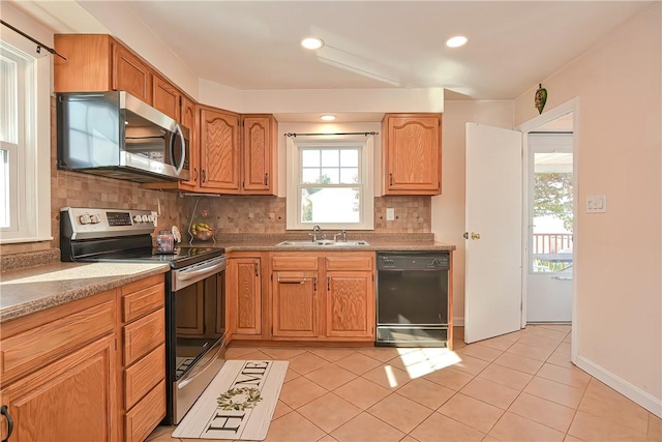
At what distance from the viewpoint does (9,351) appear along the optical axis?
92cm

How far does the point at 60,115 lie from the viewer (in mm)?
1808

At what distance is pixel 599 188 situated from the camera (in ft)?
7.32

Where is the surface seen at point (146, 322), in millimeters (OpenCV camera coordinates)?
(-917, 503, 1568)

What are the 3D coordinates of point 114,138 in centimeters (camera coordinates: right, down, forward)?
(-123, -47, 179)

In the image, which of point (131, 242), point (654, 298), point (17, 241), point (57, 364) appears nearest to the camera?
point (57, 364)

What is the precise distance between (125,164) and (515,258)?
335cm

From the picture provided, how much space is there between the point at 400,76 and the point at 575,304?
234 cm

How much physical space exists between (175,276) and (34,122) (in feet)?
3.63

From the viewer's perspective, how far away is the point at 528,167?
3430mm

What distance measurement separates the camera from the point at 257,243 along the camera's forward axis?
3.23 m

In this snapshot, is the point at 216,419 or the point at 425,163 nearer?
the point at 216,419

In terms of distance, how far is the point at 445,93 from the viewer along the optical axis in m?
3.18

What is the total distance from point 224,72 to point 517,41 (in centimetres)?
228

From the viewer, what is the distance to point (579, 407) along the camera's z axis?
1910 millimetres

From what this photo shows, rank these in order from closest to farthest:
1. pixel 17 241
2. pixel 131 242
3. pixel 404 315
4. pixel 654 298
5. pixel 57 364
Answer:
pixel 57 364 < pixel 17 241 < pixel 654 298 < pixel 131 242 < pixel 404 315

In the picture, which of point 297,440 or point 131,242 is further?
point 131,242

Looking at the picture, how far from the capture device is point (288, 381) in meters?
2.21

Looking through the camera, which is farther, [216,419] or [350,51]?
[350,51]

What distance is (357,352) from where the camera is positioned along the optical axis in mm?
2711

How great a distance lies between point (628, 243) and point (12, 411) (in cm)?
305

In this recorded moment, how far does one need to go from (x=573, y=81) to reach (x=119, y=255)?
357 centimetres

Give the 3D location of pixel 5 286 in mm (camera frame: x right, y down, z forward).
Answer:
(-1219, 244, 1184)
